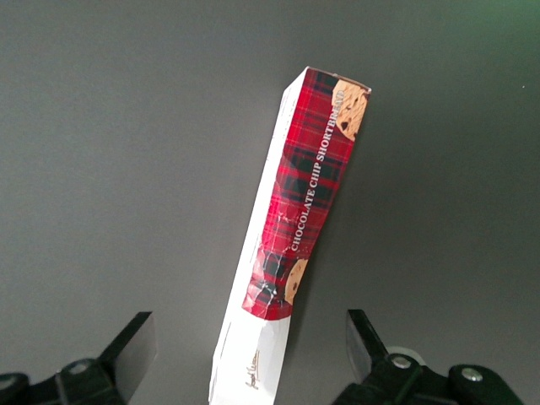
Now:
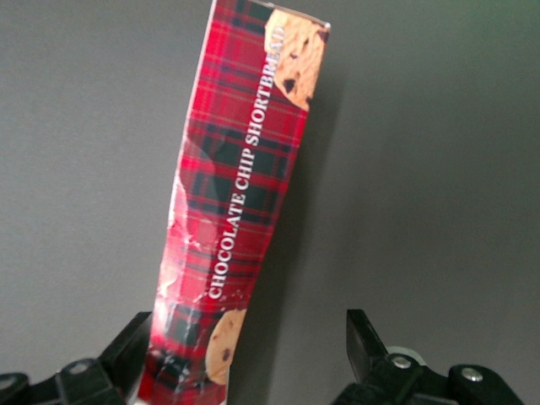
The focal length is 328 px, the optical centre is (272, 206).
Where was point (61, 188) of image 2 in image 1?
[165, 176]
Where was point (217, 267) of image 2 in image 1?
[296, 232]
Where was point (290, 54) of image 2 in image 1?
[346, 107]
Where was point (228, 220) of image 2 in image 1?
[304, 205]
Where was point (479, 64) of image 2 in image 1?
[469, 96]
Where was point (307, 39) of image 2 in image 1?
[357, 98]
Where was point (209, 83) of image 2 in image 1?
[298, 123]
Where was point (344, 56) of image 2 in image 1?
[370, 88]
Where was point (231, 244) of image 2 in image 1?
[305, 219]
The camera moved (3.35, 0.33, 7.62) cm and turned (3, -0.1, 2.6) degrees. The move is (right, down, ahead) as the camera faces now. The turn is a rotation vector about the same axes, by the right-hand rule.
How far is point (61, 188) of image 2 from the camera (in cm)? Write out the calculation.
Match in image 1: (165, 176)
Lens distortion: small
Corrected for the turn = (165, 176) rotated by (-3, 0.1, -2.6) degrees = (165, 198)
Parallax in x = 165 - 61 = 104 px
Pixels from centre = 165 - 272 = -107 px
Depth = (focal length * move right - pixels from centre * move ahead) / parallax = (328 * 3.35 - (-107) * 7.62) / 104 = (1098.8 - (-815.34)) / 104 = 1914.14 / 104 = 18.4 cm
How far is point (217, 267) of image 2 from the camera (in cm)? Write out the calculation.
Match in image 1: (296, 232)
Lens distortion: small
Corrected for the turn = (296, 232) rotated by (-3, 0.1, -2.6) degrees = (298, 248)
Parallax in x = 298 - 217 = 81 px
Pixels from centre = 298 - 272 = 26 px
Depth = (focal length * move right - pixels from centre * move ahead) / parallax = (328 * 3.35 - 26 * 7.62) / 81 = (1098.8 - 198.12) / 81 = 900.68 / 81 = 11.1 cm
